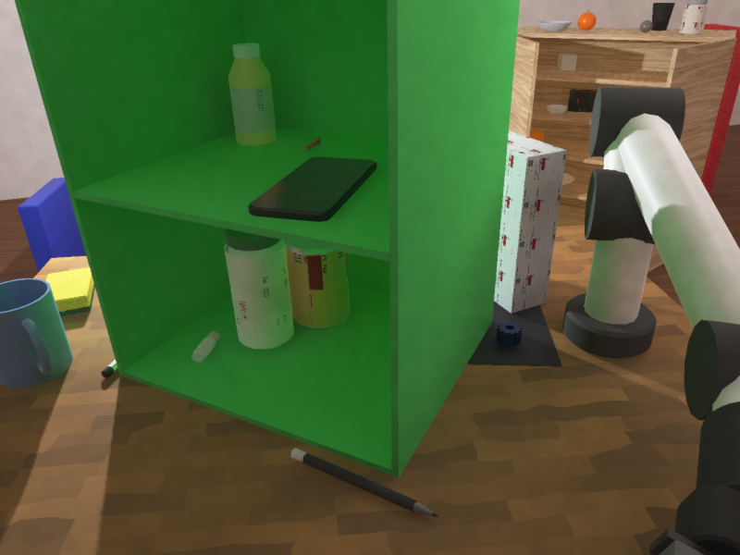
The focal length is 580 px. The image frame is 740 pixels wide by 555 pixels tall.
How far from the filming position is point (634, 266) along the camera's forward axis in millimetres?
635

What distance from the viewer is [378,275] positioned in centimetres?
79.7

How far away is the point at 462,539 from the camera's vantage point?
1.518 ft

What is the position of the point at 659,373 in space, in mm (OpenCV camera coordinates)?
(322, 106, 644)

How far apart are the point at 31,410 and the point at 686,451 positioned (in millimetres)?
659

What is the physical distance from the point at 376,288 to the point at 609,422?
13.81 inches

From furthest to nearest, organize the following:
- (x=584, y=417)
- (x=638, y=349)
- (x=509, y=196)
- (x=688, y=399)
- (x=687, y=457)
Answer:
(x=509, y=196) → (x=638, y=349) → (x=584, y=417) → (x=687, y=457) → (x=688, y=399)

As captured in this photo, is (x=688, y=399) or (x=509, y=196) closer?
(x=688, y=399)

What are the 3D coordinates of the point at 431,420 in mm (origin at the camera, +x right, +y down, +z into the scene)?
(62, 143, 580)

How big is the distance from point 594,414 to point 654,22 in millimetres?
2131

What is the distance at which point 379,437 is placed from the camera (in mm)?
557

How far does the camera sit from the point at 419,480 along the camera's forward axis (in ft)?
1.70

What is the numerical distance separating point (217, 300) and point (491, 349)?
1.206 feet

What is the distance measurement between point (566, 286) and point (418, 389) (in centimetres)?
39.3

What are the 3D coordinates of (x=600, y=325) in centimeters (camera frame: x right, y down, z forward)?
(26.7, 5.5, 66.9)

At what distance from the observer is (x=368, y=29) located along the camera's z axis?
2.145ft

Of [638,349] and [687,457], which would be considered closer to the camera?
[687,457]

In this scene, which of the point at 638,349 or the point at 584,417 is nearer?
the point at 584,417

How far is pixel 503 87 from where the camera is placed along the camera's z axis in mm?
579

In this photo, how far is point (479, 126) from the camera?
1.746ft

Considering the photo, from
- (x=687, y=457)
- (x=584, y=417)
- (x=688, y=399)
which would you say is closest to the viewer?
(x=688, y=399)

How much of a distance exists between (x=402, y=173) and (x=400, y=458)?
261 mm

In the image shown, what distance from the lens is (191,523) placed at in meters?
0.48
